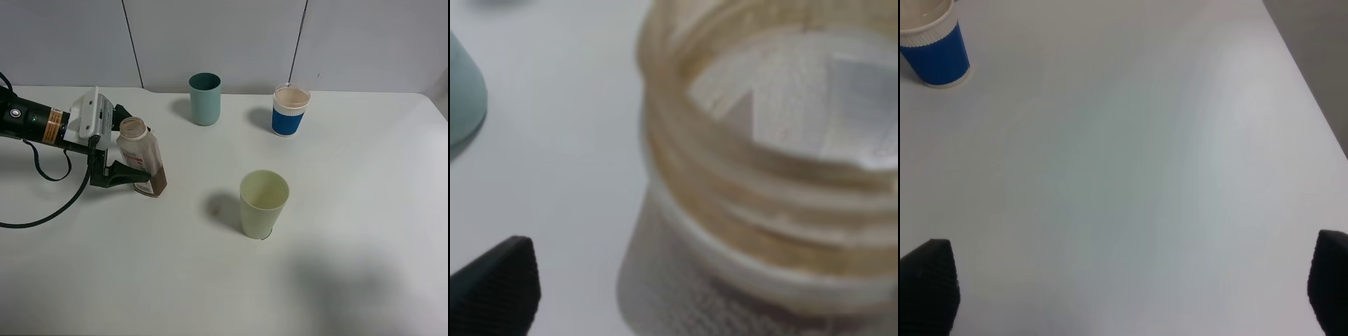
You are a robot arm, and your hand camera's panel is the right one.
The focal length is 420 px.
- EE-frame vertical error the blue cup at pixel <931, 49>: Up by 22 millimetres.
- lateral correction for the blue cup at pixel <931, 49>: Left by 196 millimetres.
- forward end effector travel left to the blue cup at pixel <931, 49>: 344 millimetres.
